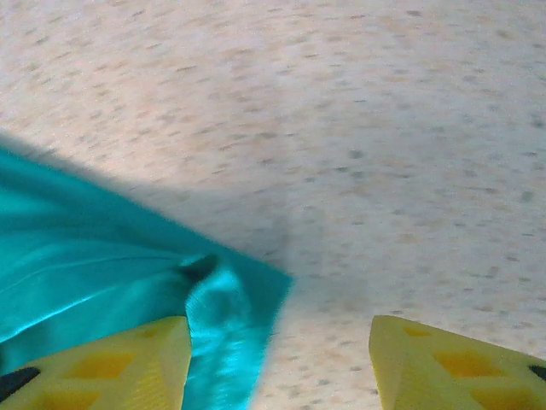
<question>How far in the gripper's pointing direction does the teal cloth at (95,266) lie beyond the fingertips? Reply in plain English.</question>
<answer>Ignoring sideways offset, the teal cloth at (95,266) is ahead of the fingertips along the gripper's pointing direction by 3.9 cm.</answer>
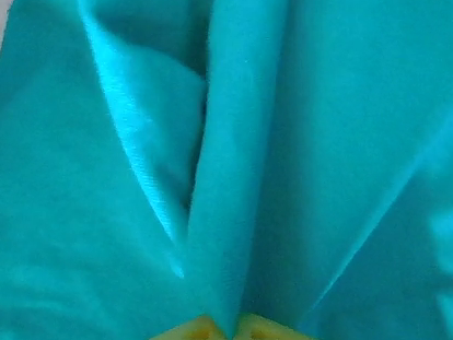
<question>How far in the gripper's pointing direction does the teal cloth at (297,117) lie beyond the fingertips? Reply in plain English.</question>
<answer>Ignoring sideways offset, the teal cloth at (297,117) is ahead of the fingertips along the gripper's pointing direction by 6.2 cm.</answer>
